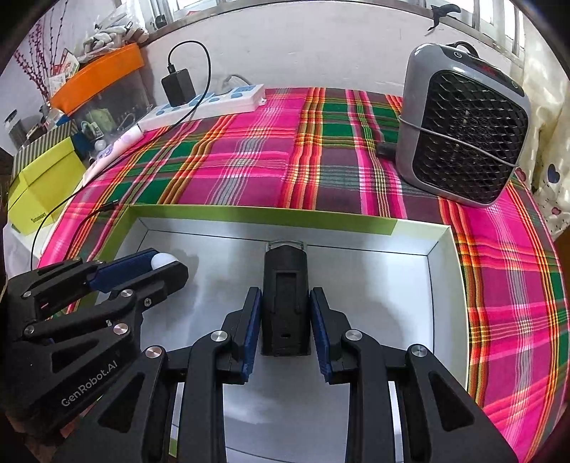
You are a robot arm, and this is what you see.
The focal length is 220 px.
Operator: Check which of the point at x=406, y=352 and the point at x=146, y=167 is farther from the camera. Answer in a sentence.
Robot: That's the point at x=146, y=167.
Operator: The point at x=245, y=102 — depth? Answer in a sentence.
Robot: The depth is 11.0 in.
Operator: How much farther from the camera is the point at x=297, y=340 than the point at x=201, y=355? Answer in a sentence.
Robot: It's 1.3 in deeper.
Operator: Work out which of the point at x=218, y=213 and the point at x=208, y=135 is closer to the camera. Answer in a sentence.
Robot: The point at x=218, y=213 is in front.
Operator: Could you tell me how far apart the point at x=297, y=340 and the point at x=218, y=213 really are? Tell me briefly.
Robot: About 3.6 in, straight-line.
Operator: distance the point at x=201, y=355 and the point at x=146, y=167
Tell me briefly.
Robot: Just about 11.0 in.
